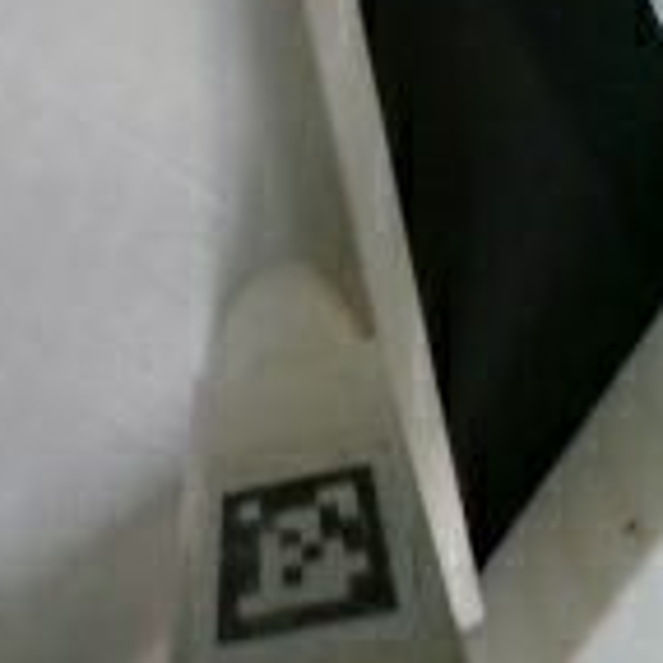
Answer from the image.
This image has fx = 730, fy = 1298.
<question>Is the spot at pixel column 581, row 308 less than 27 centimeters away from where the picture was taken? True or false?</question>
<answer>true</answer>
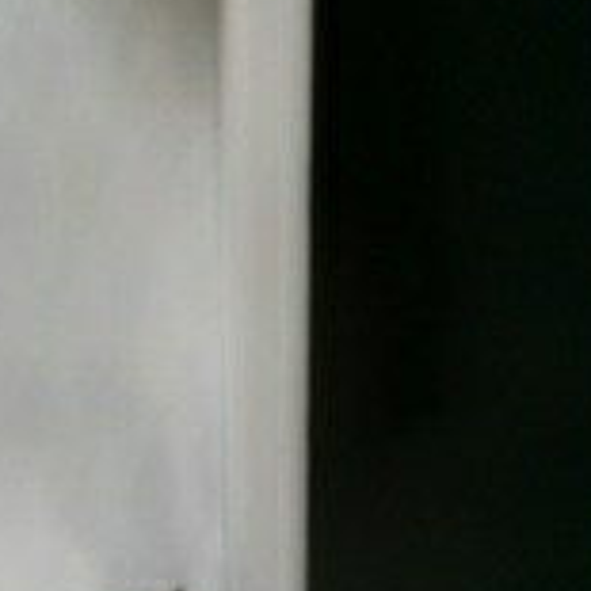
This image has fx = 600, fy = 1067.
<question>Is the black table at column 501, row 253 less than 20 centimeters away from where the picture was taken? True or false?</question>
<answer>true</answer>
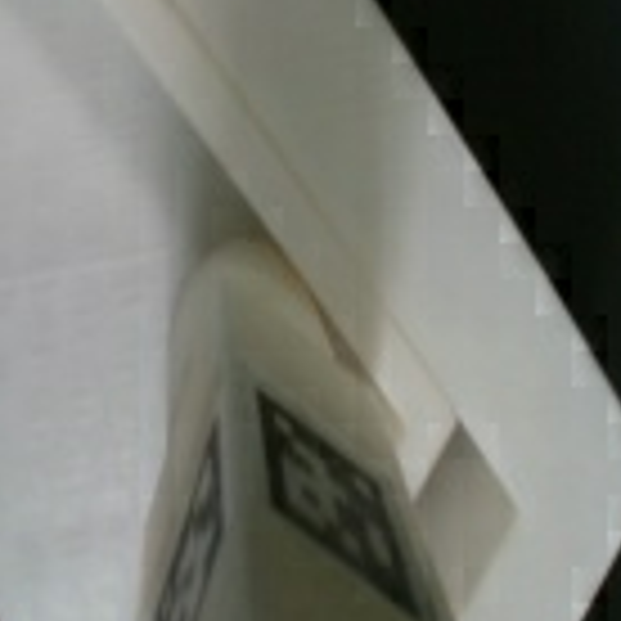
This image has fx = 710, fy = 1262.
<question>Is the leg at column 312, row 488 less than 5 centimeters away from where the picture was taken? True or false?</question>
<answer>false</answer>
